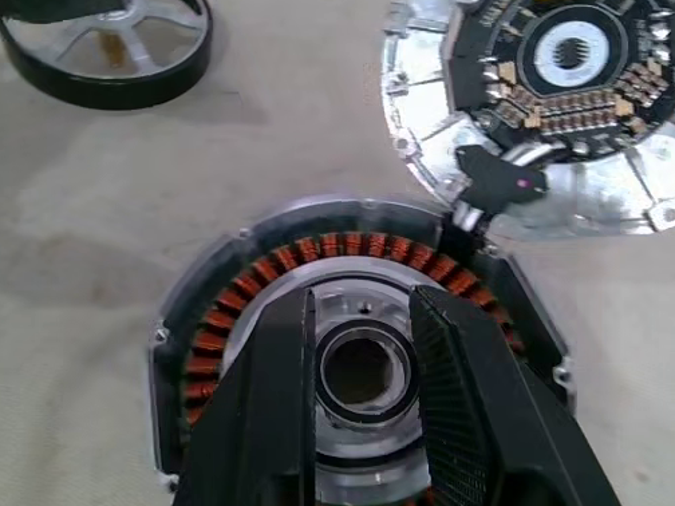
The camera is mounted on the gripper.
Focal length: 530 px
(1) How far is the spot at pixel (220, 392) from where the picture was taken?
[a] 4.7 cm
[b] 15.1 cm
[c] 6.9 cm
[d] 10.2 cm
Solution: [c] 6.9 cm
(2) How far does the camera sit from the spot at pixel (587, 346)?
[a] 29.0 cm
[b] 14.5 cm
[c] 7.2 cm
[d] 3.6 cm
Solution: [b] 14.5 cm
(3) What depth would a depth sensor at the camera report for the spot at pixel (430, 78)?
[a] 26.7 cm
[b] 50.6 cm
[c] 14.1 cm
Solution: [c] 14.1 cm
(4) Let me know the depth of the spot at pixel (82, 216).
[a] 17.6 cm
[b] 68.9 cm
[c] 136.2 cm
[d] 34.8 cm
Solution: [a] 17.6 cm
